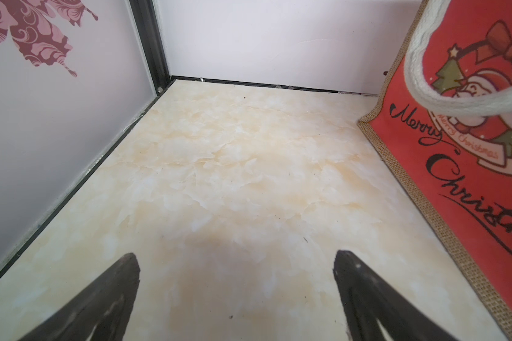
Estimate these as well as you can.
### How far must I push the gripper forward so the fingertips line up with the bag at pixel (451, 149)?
10.4 centimeters

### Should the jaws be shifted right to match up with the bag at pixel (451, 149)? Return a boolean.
true

